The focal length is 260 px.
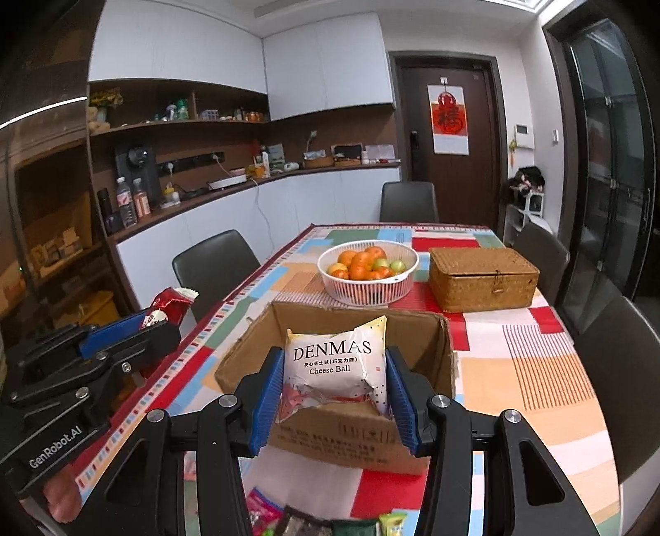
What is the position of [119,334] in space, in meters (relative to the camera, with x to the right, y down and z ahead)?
(-0.125, 0.037, 0.109)

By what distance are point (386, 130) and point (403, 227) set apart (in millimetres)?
1307

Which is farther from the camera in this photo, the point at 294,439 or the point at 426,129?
the point at 426,129

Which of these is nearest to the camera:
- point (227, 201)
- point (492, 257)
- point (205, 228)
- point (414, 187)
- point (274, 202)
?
point (492, 257)

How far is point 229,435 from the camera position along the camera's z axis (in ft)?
0.199

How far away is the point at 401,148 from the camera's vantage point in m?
1.945

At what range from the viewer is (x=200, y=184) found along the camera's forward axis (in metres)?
1.612

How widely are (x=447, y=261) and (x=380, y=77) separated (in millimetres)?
1706

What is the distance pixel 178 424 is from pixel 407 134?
2.436 m

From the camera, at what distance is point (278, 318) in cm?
35.1

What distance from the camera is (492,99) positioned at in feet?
5.111

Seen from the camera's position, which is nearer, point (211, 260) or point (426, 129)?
point (211, 260)

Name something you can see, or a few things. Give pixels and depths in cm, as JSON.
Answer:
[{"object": "colourful tablecloth", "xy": [536, 370], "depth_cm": 30.8}, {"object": "closed wicker box", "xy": [483, 274], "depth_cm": 46.0}, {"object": "open cardboard box", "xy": [343, 437], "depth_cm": 19.7}]

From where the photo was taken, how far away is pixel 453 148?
1.954 m

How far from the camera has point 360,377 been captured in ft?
0.306

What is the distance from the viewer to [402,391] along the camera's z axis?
0.082 metres

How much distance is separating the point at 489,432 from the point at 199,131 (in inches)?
81.10

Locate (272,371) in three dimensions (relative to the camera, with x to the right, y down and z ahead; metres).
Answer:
(-0.023, 0.041, 0.094)
